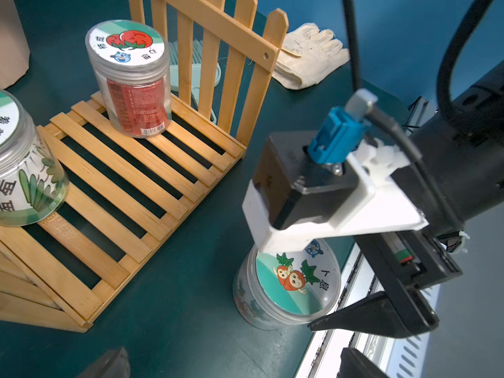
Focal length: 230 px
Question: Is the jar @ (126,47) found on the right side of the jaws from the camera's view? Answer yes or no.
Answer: No

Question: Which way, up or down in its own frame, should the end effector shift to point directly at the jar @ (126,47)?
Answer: Up

